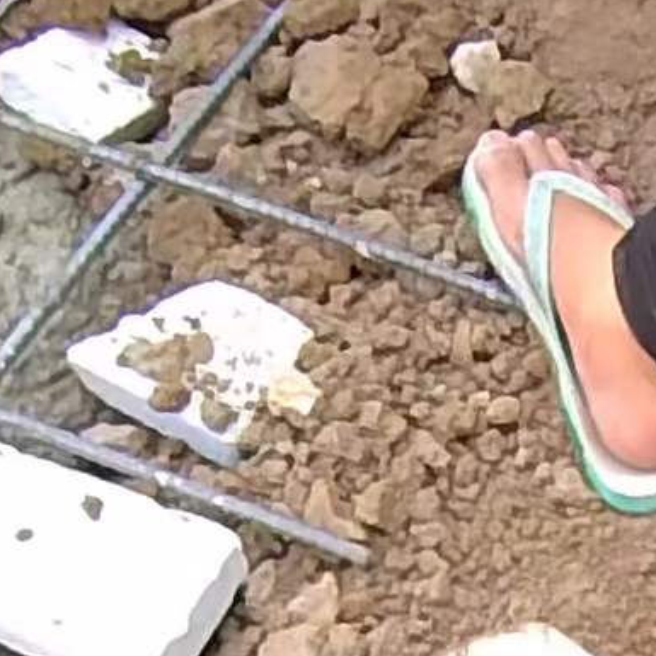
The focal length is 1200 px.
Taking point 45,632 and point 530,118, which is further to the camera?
point 530,118

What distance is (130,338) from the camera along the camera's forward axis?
75.3 cm

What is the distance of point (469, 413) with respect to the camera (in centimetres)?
72.4

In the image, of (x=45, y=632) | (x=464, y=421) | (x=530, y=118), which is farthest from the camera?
(x=530, y=118)

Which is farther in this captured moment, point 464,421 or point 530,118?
point 530,118

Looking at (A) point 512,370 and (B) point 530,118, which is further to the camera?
(B) point 530,118

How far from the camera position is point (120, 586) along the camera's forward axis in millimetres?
644

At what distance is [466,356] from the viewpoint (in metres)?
0.739

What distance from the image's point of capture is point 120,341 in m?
0.751

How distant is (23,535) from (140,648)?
0.102m

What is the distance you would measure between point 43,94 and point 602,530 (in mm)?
480

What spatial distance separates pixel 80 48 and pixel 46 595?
1.372 feet

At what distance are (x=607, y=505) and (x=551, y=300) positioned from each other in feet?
0.404

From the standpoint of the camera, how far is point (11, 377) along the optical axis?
758 millimetres

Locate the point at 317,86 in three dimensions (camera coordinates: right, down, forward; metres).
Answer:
(-0.006, -0.171, 0.866)

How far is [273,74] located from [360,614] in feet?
1.353

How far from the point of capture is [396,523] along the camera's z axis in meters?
0.681

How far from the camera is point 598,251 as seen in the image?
2.210 ft

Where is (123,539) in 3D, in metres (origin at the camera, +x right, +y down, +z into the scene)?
(-0.109, 0.114, 0.662)

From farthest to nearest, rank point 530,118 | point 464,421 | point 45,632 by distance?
point 530,118, point 464,421, point 45,632

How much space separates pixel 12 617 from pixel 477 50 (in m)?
0.499

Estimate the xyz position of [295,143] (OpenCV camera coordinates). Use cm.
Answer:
(-2.2, -12.9, 85.8)

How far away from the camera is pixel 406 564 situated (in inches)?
26.47
